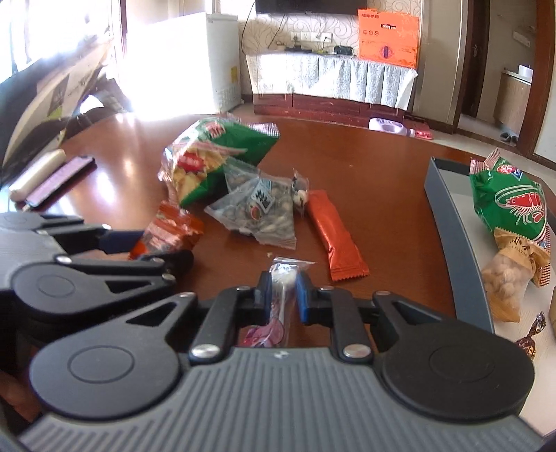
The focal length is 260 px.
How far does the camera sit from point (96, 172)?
349mm

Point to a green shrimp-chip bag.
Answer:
(510, 204)

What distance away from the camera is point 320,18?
167.3 cm

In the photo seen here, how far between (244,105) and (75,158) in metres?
2.030

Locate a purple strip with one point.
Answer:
[55, 177]

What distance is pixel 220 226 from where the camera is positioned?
0.240m

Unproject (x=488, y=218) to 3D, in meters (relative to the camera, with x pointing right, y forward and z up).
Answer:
(0.193, 0.185, -0.004)

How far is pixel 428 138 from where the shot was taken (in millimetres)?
1638

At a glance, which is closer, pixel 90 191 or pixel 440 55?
pixel 90 191

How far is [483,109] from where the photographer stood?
2453 millimetres

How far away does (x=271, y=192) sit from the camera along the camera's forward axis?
24.3 cm

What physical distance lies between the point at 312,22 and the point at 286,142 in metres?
2.001

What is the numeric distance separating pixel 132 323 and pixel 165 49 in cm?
216.1

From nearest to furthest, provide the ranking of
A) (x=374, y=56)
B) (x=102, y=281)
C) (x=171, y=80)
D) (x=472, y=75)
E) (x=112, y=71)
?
(x=102, y=281)
(x=112, y=71)
(x=374, y=56)
(x=171, y=80)
(x=472, y=75)

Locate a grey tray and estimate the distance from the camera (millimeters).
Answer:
(449, 222), 197 millimeters

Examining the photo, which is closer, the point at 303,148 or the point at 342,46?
the point at 303,148

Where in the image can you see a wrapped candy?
(529,337)

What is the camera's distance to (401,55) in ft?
4.388

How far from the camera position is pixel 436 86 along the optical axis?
1.667m

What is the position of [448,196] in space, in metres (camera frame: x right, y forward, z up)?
(0.152, 0.201, 0.016)

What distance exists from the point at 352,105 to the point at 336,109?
0.129 m
